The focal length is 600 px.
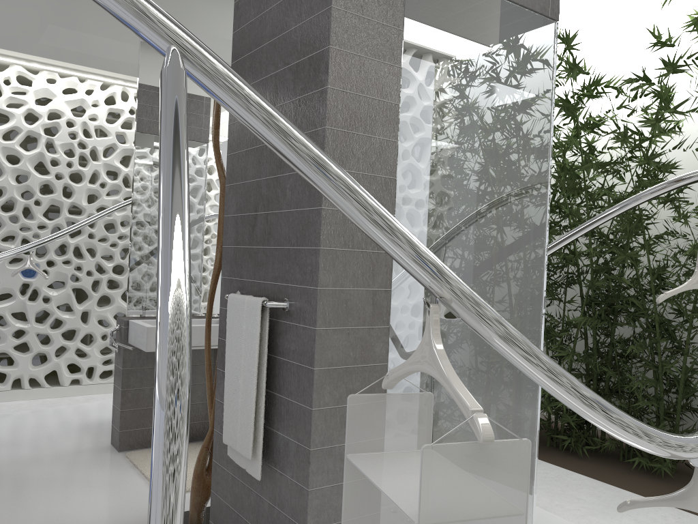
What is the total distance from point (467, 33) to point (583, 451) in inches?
156

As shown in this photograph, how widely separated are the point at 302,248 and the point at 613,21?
16.2 feet

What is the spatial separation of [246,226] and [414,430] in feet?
4.47

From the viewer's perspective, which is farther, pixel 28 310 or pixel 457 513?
pixel 28 310

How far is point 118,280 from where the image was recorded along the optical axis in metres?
6.14

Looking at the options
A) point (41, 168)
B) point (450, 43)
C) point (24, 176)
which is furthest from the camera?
point (24, 176)

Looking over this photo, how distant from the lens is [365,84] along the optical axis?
2084mm

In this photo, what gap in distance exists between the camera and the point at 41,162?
577 cm

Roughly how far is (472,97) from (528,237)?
0.65 m

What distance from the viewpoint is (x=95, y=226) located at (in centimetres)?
603

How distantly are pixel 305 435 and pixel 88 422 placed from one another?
313 centimetres

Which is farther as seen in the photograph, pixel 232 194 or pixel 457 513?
pixel 232 194

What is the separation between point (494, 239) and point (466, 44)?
2.57ft

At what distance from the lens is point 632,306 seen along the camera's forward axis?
508cm

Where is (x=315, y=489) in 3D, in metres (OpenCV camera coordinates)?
(-0.11, 0.76, 2.01)

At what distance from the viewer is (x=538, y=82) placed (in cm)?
262

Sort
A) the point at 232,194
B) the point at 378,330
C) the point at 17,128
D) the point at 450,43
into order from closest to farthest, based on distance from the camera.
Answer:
the point at 378,330, the point at 450,43, the point at 232,194, the point at 17,128

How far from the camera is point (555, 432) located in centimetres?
514

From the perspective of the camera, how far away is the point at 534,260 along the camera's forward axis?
8.64 feet

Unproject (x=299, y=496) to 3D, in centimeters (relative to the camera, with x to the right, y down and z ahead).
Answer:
(-17, 79, 204)

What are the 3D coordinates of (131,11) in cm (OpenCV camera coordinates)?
(-33, -38, 93)

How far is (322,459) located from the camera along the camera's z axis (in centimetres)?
202

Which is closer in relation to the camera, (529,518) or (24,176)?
(529,518)
